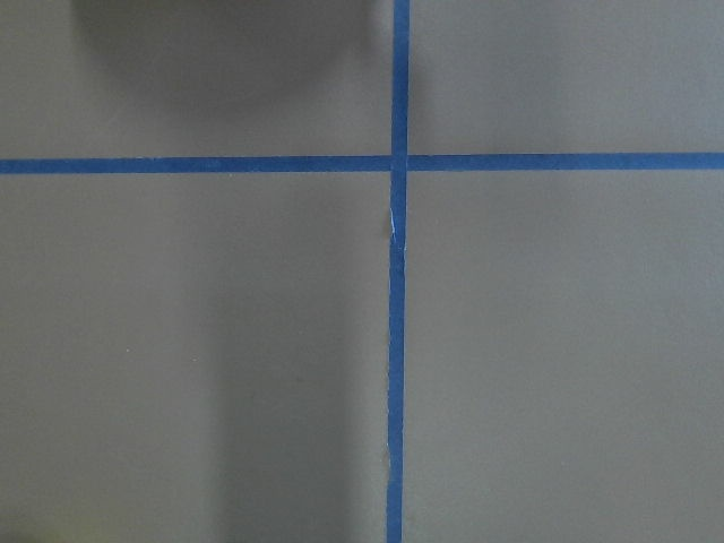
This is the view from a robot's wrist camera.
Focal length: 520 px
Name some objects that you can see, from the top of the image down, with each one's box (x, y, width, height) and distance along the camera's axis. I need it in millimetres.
1. blue tape: [386, 0, 24, 543], 325 mm
2. blue tape: [408, 153, 316, 18], 313 mm
3. blue tape: [0, 155, 390, 19], 334 mm

